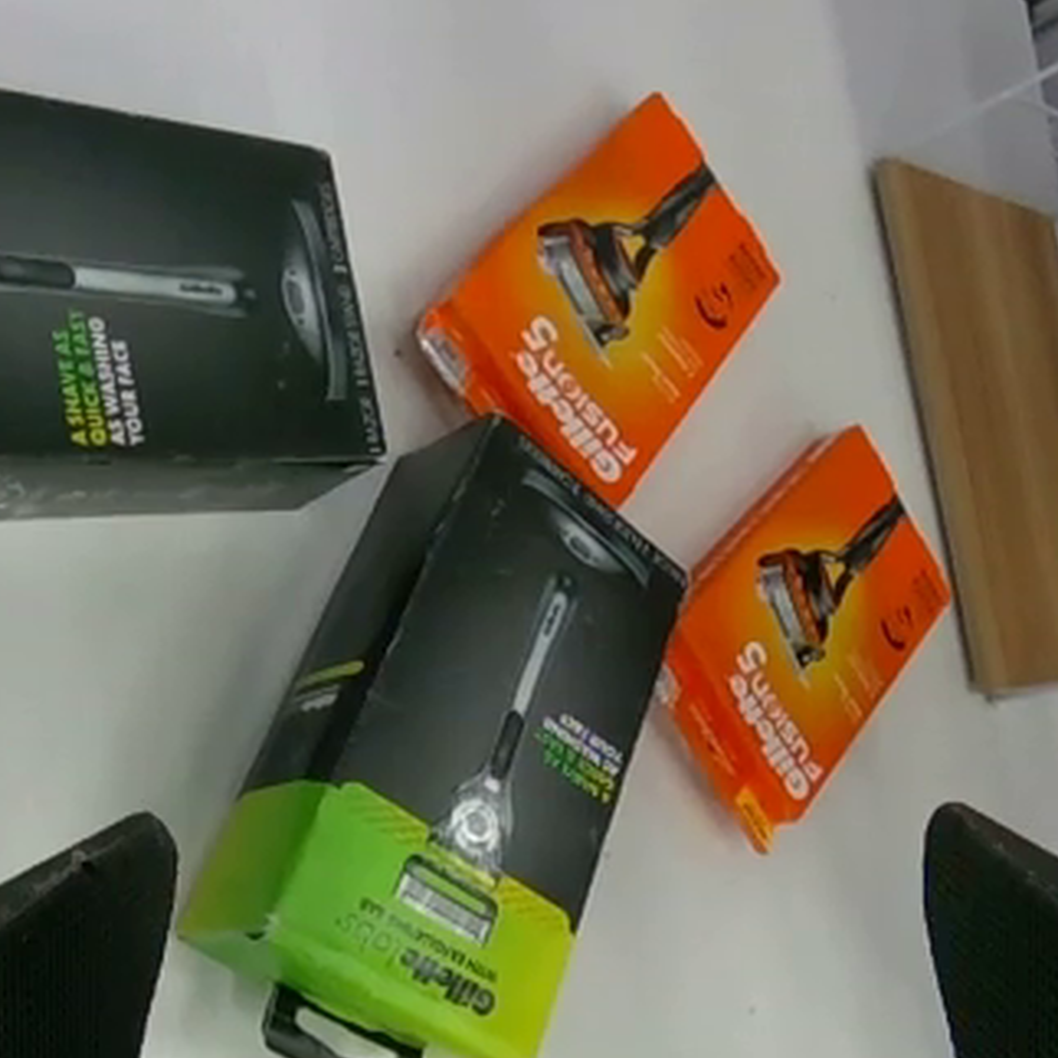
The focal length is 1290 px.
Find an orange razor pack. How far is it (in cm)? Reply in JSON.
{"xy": [591, 322], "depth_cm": 48.7}
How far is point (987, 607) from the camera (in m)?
0.669
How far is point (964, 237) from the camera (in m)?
0.719
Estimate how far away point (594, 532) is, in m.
0.424
